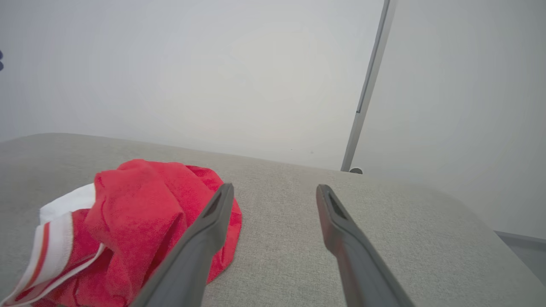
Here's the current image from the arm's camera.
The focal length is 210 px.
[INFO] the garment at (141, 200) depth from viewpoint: 0.163 m
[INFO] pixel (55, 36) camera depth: 0.601 m
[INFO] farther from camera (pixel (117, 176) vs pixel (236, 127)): pixel (236, 127)
